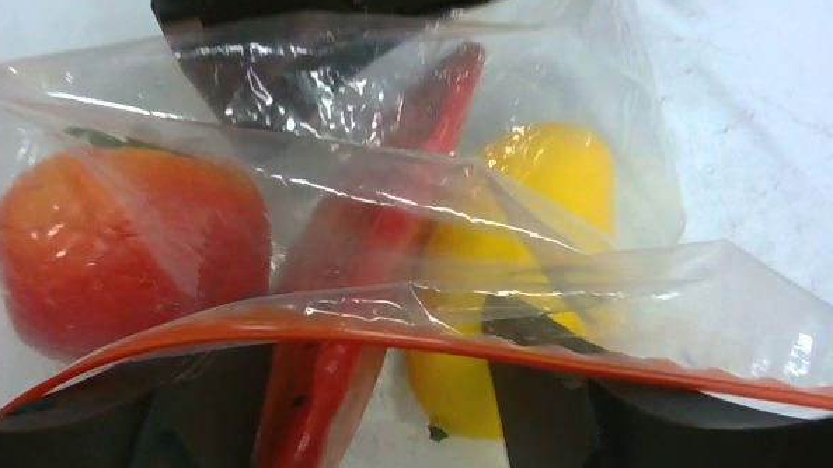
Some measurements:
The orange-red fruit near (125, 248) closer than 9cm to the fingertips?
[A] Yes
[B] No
[A] Yes

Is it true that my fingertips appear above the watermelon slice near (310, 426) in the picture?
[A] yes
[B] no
[A] yes

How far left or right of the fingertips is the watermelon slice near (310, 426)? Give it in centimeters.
1.2cm to the left

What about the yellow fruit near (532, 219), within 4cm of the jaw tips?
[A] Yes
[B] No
[B] No

